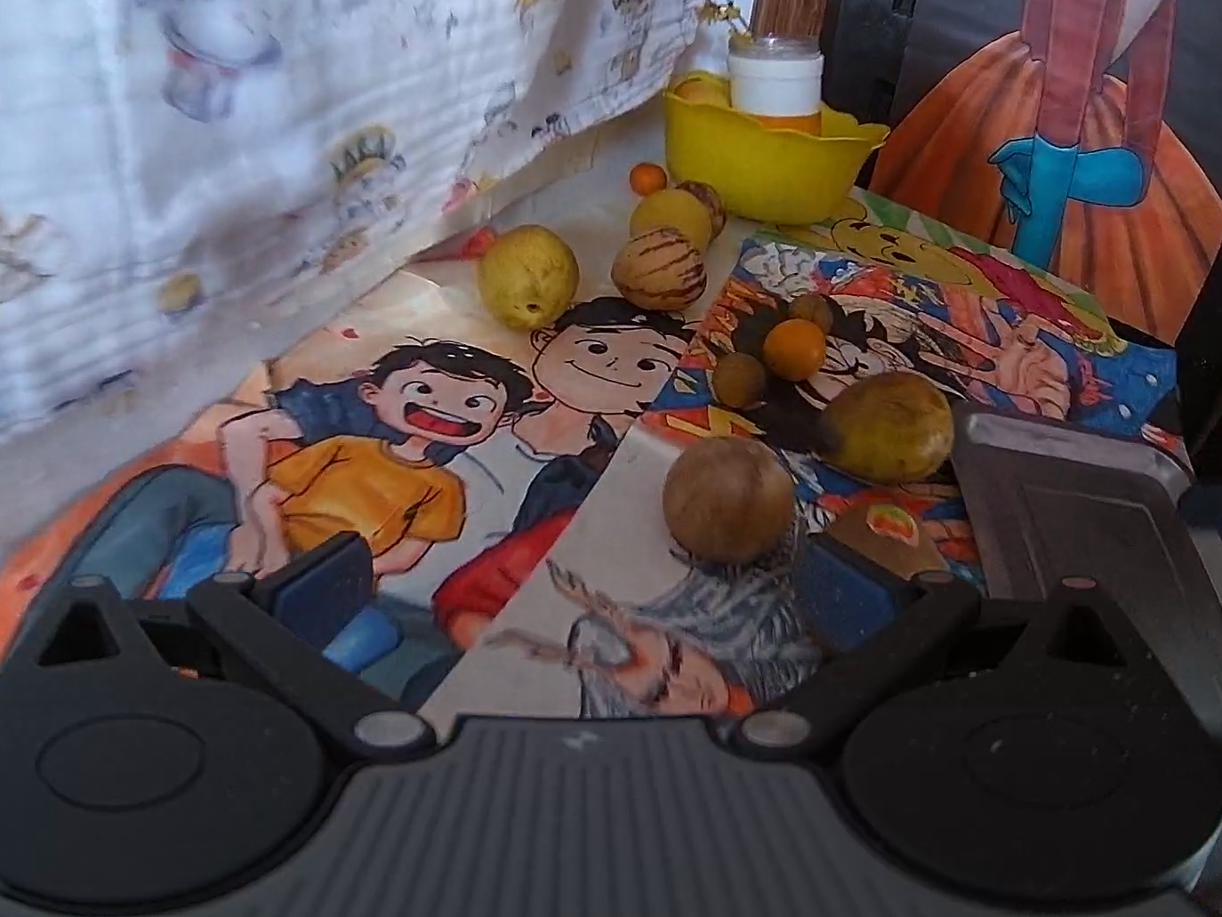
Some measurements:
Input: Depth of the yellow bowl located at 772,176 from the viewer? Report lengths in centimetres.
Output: 49.9 cm
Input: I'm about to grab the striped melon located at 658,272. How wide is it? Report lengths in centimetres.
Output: 4.9 cm
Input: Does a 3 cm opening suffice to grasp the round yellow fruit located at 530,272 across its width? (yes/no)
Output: No
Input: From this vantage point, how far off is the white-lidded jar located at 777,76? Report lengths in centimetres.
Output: 48.1 cm
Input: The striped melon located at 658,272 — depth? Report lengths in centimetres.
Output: 37.3 cm
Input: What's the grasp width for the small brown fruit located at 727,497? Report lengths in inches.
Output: 1.9 in
